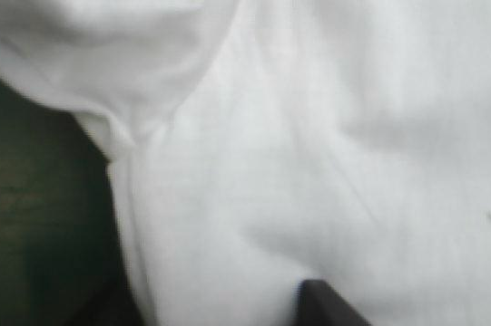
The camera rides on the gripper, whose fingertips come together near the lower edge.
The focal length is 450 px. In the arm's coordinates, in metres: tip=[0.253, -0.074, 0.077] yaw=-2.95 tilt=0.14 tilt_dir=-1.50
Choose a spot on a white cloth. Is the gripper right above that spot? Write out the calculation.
White cloth: at (289, 140)
Spot straight below the gripper: (221, 312)
Offset right in the image ≈ 0.018 m
Offset up in the image ≈ 0.046 m
Image right, in the arm's axes = (cos(yaw), sin(yaw)) = (cos(-2.95), sin(-2.95)) = (-0.982, -0.190)
Image up, in the arm's axes = (-sin(yaw), cos(yaw)) = (0.190, -0.982)
Move = offset right × image right + offset up × image up = 0.018 × (-0.982, -0.190) + 0.046 × (0.190, -0.982) = (-0.009, -0.049) m
Goal = tip + move = (0.253, -0.074) + (-0.009, -0.049) = (0.244, -0.123) m
Distance to move = √((-0.009)² + (-0.049)²) = 0.050 m
Lined up (within 0.02 m)? 0.050 ≥ 0.02, so no
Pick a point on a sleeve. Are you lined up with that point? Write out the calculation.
Sleeve: at (116, 62)
Spot straight below the gripper: (221, 312)
Offset right in the image ≈ -0.019 m
Offset up in the image ≈ 0.064 m
Image right, in the arm's axes = (cos(yaw), sin(yaw)) = (cos(-2.95), sin(-2.95)) = (-0.982, -0.190)
Image up, in the arm's axes = (-sin(yaw), cos(yaw)) = (0.190, -0.982)
Move = offset right × image right + offset up × image up = -0.019 × (-0.982, -0.190) + 0.064 × (0.190, -0.982) = (0.031, -0.059) m
Goal = tip + move = (0.253, -0.074) + (0.031, -0.059) = (0.284, -0.133) m
Distance to move = √(0.031² + (-0.059)²) = 0.067 m
Lined up (within 0.02 m)? 0.067 ≥ 0.02, so no
